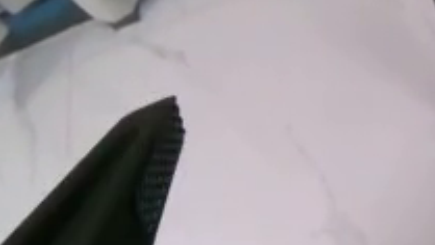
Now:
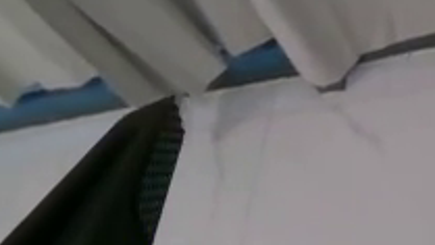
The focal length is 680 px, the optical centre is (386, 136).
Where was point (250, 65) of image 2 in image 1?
[33, 20]
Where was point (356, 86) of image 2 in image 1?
[151, 14]
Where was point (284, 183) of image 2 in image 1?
[101, 123]
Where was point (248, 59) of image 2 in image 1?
[29, 14]
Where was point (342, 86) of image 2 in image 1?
[136, 17]
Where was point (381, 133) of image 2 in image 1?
[186, 50]
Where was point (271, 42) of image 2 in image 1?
out of view
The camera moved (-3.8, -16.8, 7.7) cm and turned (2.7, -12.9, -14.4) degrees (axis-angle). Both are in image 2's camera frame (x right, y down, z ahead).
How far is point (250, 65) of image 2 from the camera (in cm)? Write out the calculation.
Match in image 1: (33, 20)
Lens distortion: small
With the camera's turn undone = (33, 20) rotated by (-2.7, 12.9, 14.4) degrees = (242, 2)
Disparity in y = 2 - 65 = -63 px
Pixels from centre = 2 - 136 = -134 px
Depth = (focal length · move down - pixels from centre · move ahead) / disparity = (680 · (-16.8) - (-134) · 7.7) / (-63) = (-11424 - (-1031.8)) / (-63) = -10392.2 / (-63) = 165.0 cm
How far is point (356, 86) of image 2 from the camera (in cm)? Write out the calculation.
Match in image 1: (151, 14)
Lens distortion: small
With the camera's turn undone = (151, 14) rotated by (-2.7, 12.9, 14.4) degrees = (343, 18)
Disparity in y = 18 - 86 = -68 px
Pixels from centre = 18 - 136 = -118 px
Depth = (focal length · move down - pixels from centre · move ahead) / disparity = (680 · (-16.8) - (-118) · 7.7) / (-68) = (-11424 - (-908.6)) / (-68) = -10515.4 / (-68) = 154.6 cm
